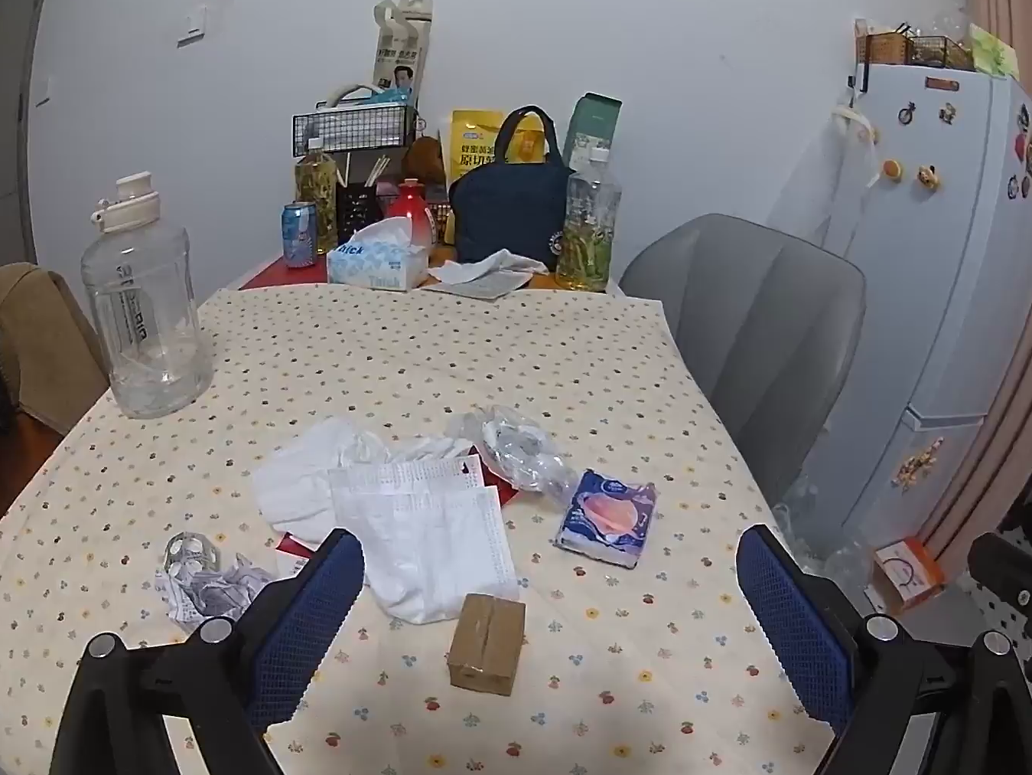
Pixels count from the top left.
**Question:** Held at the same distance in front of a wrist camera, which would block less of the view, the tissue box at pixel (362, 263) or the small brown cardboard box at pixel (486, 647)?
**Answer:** the small brown cardboard box

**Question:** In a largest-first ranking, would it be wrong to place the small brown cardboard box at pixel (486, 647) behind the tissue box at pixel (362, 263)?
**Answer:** no

